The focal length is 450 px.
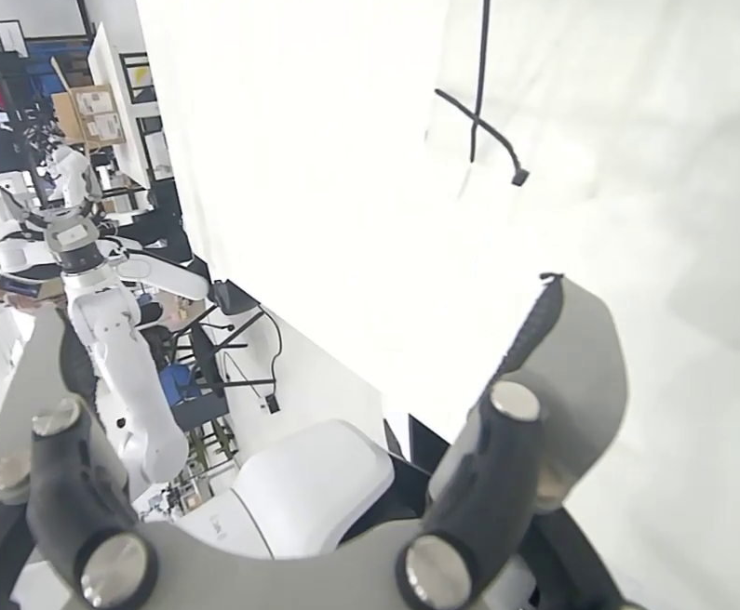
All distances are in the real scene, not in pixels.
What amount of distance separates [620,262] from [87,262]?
66.2cm

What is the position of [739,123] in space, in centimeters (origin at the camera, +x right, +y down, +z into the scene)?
(10.5, -5.4, 14.3)

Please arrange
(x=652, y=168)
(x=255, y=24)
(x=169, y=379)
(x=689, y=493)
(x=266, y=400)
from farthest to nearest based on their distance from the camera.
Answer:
(x=266, y=400), (x=169, y=379), (x=255, y=24), (x=689, y=493), (x=652, y=168)

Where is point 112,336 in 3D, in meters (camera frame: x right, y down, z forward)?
(-0.418, 0.052, 0.618)

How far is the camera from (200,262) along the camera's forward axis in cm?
214.1

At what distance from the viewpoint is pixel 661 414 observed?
0.190m

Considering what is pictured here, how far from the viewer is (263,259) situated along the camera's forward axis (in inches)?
19.29

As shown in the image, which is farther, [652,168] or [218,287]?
[218,287]

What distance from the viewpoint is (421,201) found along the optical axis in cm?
25.6

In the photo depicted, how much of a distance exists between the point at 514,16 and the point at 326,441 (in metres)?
0.560

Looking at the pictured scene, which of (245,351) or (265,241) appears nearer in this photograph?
(265,241)

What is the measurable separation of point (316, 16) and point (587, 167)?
0.208m

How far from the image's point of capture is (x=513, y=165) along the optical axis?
0.202 meters

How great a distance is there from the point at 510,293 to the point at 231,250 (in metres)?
0.457

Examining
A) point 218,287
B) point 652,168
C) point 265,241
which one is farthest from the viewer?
point 218,287

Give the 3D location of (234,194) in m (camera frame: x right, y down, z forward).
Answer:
(-0.172, -0.141, 0.509)

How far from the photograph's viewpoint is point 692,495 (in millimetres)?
191

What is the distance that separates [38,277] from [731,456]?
84.00 inches

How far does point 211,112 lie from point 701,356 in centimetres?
50.7

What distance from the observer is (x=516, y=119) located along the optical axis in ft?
0.635

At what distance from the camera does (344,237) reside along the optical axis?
0.335 metres

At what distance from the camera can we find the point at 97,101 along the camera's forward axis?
1487 millimetres

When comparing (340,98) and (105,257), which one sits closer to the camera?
(340,98)
